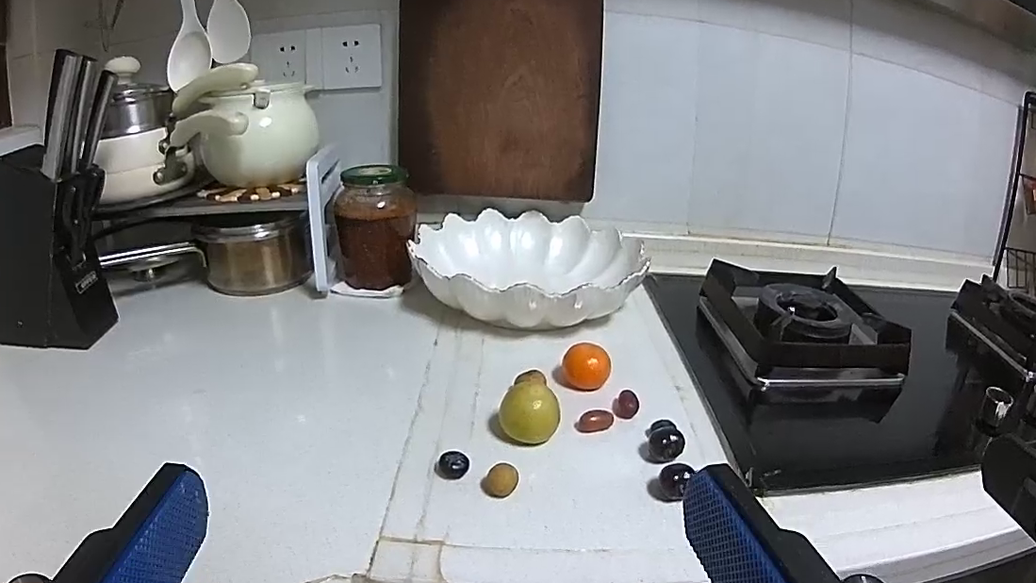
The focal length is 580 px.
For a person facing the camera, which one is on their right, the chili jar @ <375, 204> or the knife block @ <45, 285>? The knife block.
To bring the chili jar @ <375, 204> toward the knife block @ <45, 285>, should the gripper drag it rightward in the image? No.
